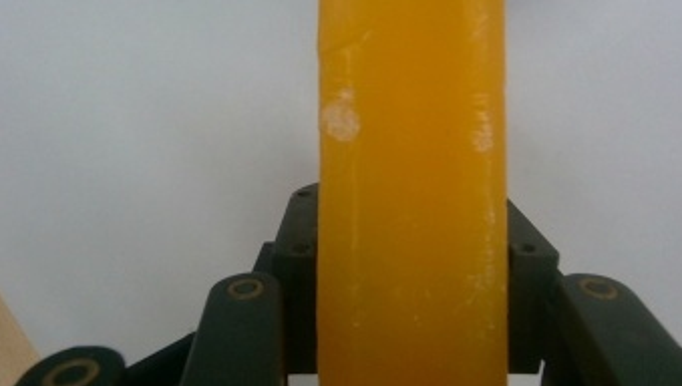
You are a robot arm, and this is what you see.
The spot at pixel x=381, y=352 lies at a distance from the orange block at pixel x=411, y=194 of about 3 cm.
The z-distance from the camera to the orange block at pixel x=411, y=194 is 7 cm.
The spot at pixel x=672, y=49 has a depth from the camera of 21 cm.
The range from the camera to the spot at pixel x=676, y=7 is 22 cm.
In the real scene, the spot at pixel x=672, y=49 and the spot at pixel x=357, y=139 are separated by 23 cm, point to point.
